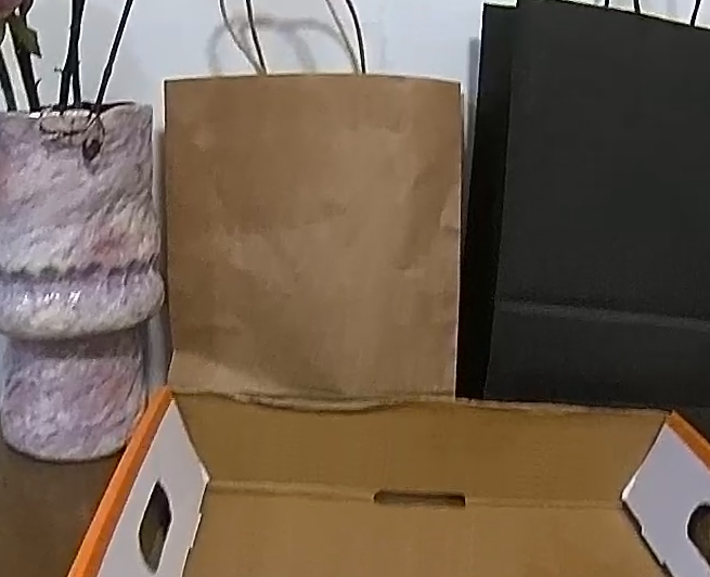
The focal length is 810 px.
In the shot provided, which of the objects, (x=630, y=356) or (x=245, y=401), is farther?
(x=630, y=356)

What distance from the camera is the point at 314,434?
500 millimetres

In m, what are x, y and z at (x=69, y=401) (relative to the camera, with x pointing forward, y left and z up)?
(0.523, 0.194, -0.073)

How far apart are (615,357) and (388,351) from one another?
157 millimetres

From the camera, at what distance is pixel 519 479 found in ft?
1.681

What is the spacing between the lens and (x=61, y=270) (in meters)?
0.486

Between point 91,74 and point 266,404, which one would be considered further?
point 91,74

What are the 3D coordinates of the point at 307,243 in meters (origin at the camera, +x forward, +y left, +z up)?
(0.555, 0.032, 0.031)

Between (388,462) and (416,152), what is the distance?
0.211 metres

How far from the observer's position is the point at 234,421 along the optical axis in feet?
1.621

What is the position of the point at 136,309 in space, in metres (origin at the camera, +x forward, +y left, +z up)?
(0.524, 0.144, -0.012)

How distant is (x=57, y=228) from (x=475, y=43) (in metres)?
0.332

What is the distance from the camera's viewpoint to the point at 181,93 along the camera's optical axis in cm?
55.8

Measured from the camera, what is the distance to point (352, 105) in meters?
0.547

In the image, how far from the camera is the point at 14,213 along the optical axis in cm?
47.7

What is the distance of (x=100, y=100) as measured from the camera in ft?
1.899

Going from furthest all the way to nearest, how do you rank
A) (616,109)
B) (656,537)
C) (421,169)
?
(421,169), (616,109), (656,537)

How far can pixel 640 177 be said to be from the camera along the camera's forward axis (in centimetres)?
51.2

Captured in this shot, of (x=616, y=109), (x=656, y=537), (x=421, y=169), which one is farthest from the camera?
(x=421, y=169)

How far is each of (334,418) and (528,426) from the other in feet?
0.408

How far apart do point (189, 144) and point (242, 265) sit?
0.095 metres

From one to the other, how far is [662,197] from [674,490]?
19.1 centimetres

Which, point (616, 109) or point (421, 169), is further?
point (421, 169)
